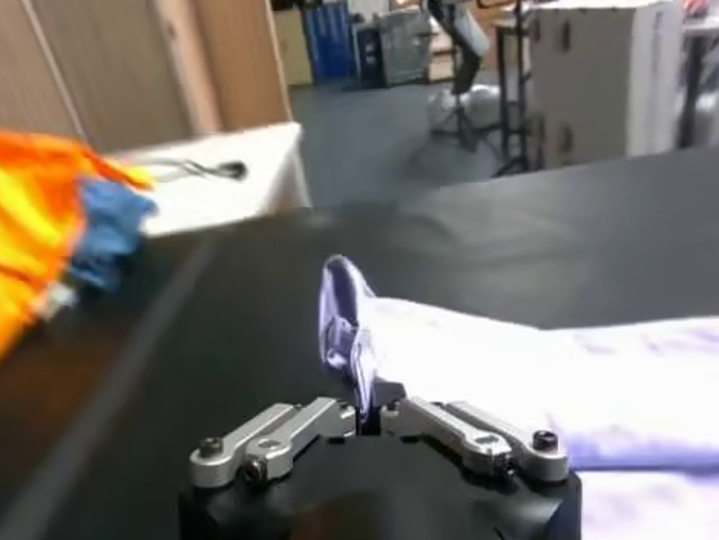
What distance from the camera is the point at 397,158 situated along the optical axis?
3008 millimetres

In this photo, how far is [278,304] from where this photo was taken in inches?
13.02

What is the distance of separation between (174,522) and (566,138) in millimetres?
1390

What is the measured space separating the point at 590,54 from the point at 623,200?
887mm

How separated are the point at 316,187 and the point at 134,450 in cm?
245.5

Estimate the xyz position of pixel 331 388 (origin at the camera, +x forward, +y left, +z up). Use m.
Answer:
(0.276, 0.015, -0.065)

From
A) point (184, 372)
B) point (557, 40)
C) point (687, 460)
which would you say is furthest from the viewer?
point (557, 40)

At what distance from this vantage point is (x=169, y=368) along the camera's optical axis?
0.273 metres

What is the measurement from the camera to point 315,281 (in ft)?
1.168

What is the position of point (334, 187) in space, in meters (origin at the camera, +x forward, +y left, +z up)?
(2.626, 0.131, 0.427)

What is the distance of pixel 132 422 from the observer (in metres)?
0.241

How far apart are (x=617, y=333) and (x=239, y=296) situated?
9.36 inches

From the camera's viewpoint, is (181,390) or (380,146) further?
(380,146)

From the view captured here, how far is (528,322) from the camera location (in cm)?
32.9

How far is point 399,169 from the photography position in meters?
2.855

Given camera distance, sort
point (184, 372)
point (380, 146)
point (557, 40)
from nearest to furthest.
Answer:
point (184, 372), point (557, 40), point (380, 146)

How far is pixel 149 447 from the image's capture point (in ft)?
0.752

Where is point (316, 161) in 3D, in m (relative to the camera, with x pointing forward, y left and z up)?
(2.947, 0.255, 0.633)

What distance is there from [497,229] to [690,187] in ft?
0.876

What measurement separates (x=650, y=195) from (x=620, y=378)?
13.15 inches

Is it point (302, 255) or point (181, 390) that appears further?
point (302, 255)

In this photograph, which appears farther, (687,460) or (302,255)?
(302,255)

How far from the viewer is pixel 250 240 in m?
0.402
